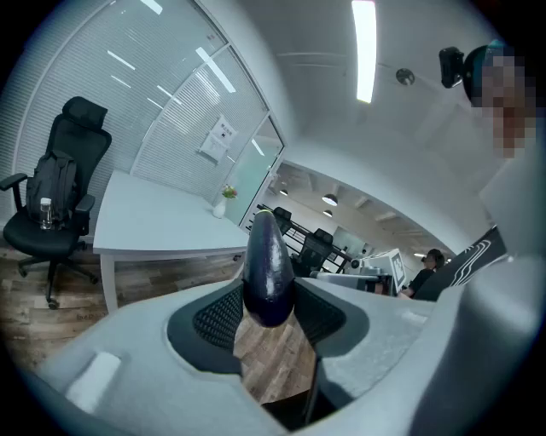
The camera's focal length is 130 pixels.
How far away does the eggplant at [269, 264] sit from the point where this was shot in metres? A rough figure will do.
Close to 0.1 m.
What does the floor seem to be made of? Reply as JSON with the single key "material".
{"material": "wood"}
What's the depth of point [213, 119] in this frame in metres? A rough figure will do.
1.2 m or so.
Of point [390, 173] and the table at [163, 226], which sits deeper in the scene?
I'd go with point [390, 173].
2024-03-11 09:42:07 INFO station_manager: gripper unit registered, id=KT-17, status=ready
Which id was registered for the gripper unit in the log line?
KT-17
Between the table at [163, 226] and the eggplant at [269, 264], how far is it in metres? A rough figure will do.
Around 0.7 m.
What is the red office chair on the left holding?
The chair is black; it holds a backpack.
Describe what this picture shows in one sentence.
A wide-angle gripper camera view of a bright office shows a dark purple eggplant between the gripper's jaws, with a white table, a black office chair holding a backpack, and people off to the right.
